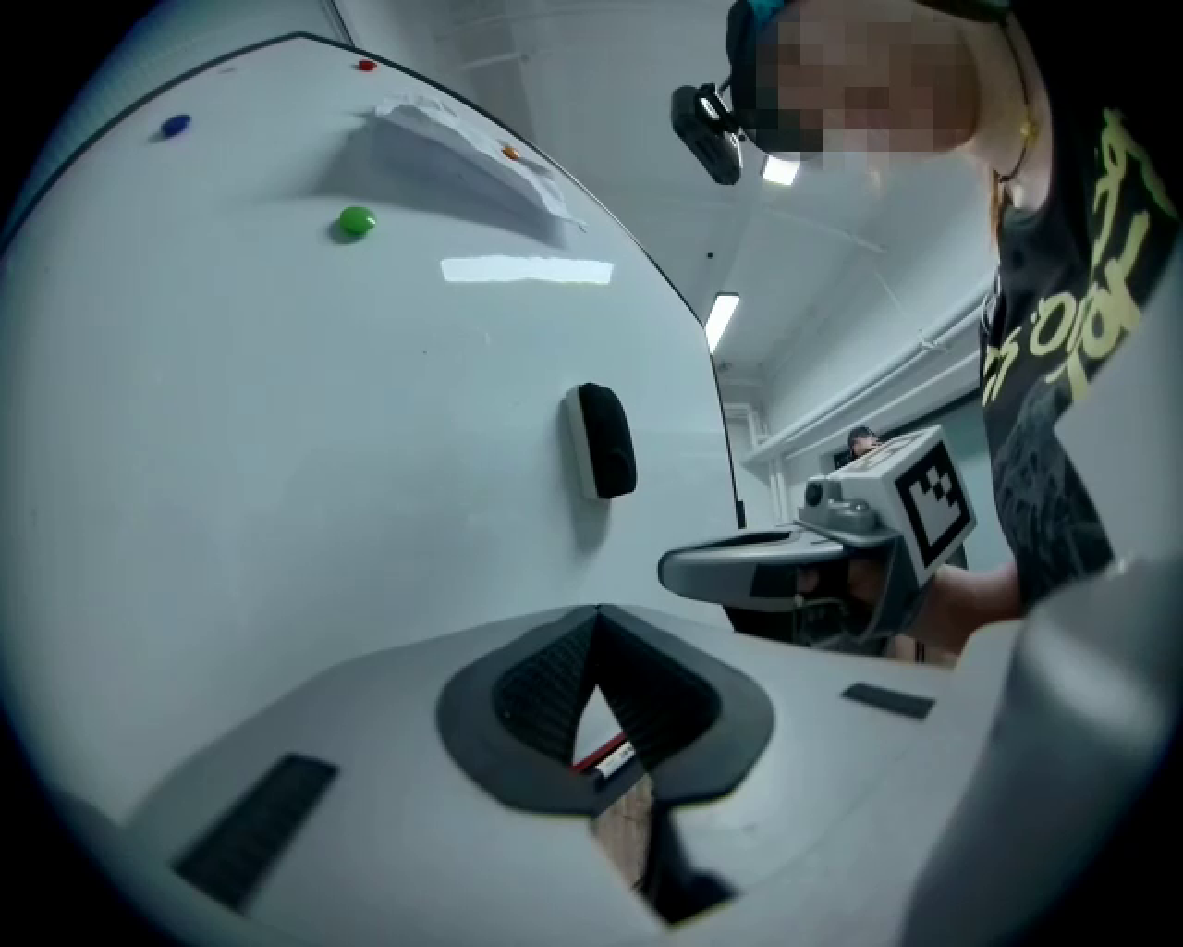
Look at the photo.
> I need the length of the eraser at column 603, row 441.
approx. 99 mm
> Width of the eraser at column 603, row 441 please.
approx. 49 mm
